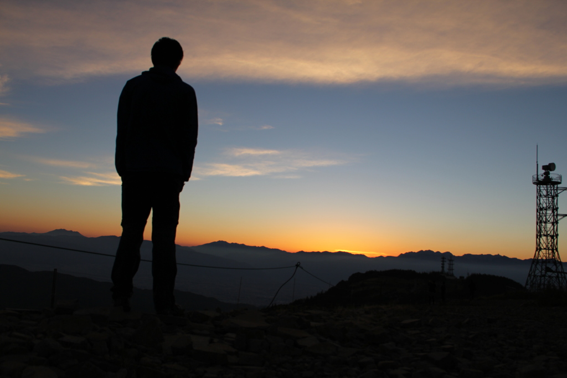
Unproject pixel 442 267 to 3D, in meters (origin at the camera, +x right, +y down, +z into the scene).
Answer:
(23.23, 11.43, 56.78)

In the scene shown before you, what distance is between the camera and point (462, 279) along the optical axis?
4206 centimetres

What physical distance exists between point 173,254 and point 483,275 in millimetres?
47342

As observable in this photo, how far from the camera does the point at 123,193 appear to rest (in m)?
3.95

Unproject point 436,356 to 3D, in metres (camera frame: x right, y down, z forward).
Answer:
(1.46, 1.60, 3.72)

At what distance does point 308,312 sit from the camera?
589 centimetres

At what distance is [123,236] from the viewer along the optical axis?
3.90 m

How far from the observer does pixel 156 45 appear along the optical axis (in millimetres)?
4195

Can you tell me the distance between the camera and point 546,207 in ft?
126

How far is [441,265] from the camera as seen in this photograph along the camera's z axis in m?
57.8

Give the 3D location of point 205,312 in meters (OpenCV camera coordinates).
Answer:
(-0.92, 1.46, 4.61)

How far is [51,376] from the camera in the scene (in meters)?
2.26

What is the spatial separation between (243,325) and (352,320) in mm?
2121

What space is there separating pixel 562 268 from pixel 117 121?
3888cm

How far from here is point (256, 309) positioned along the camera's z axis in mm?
5445

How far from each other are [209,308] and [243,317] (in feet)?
2.38
